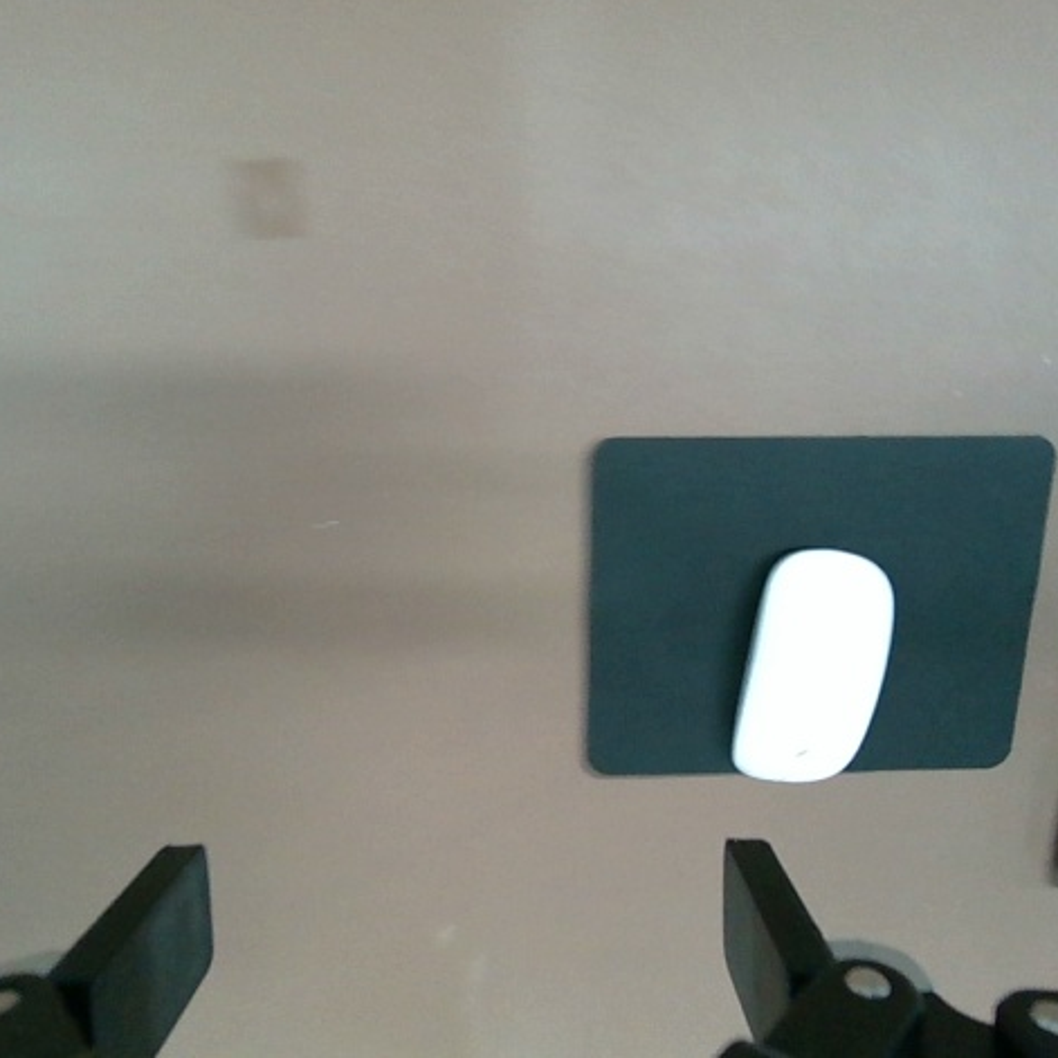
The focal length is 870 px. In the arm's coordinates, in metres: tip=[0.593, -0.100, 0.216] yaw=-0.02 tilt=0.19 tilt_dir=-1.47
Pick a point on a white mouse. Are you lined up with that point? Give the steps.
White mouse: at (825, 607)
Where the gripper would land: (489, 531)
Error right in the image: about 0.145 m
Error up in the image: about -0.032 m
Image right, in the arm's axes = (cos(yaw), sin(yaw)) = (cos(-0.02), sin(-0.02)) = (1.000, -0.020)
Image up, in the arm's axes = (-sin(yaw), cos(yaw)) = (0.020, 1.000)
Move = error right * image right + error up * image up = 0.145 * (1.000, -0.020) + (-0.032) * (0.020, 1.000) = (0.144, -0.035) m
New position = tip + move = (0.593, -0.100) + (0.144, -0.035) = (0.737, -0.135) m
Length of the move = sqrt(0.144^2 + (-0.035)^2) = 0.148 m
Lined up (within 0.02 m)? 0.148 >= 0.02, so no
